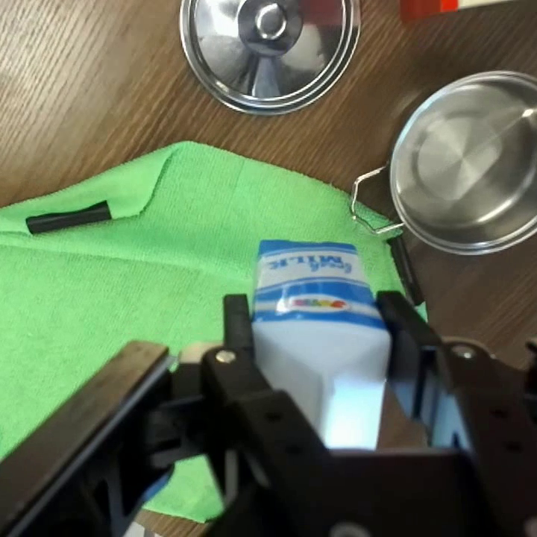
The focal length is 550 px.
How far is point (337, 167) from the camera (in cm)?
32.4
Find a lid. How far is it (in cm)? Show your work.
Position in the image: (268, 47)
Opposite edges: (187, 57), (350, 57)
Size in the image = 350 − 187 = 163 px
Actual size ≈ 9.0 cm
Depth = focal length × actual size / size in the image = 550 × 9.0 / 163 = 30.4 cm
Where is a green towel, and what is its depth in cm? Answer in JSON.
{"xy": [49, 297], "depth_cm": 35.7}
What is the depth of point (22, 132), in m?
0.32
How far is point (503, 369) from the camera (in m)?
0.13
